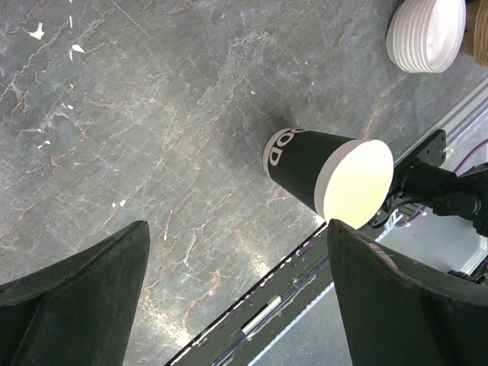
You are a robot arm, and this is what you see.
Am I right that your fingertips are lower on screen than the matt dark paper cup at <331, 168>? yes
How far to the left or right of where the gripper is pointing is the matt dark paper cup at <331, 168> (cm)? 8 centimeters to the right
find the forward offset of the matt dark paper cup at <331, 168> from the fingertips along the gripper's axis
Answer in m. 0.10 meters
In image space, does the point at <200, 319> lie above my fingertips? no
